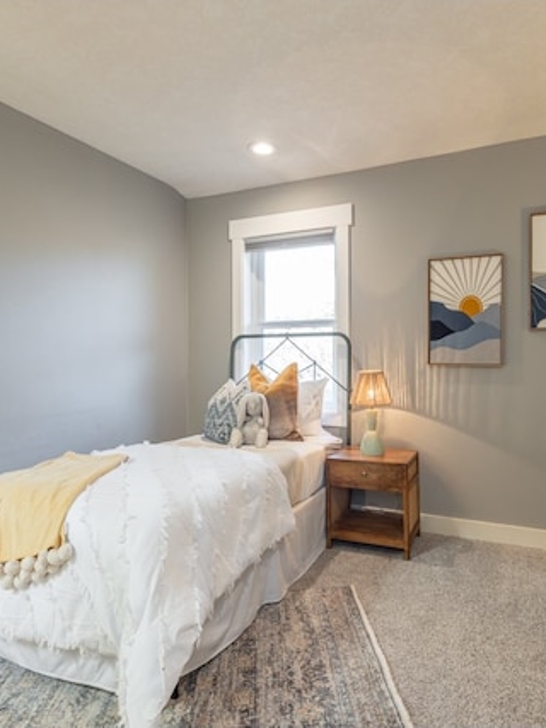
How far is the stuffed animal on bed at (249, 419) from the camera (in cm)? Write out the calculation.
Edges: (248, 391), (248, 445)
Actual size ~ 33.1 cm
Size in the image = 445 - 391 = 54 px
Focal length ~ 440 px
Depth = focal length * actual size / size in the image = 440 * 33.1 / 54 = 269.7 cm
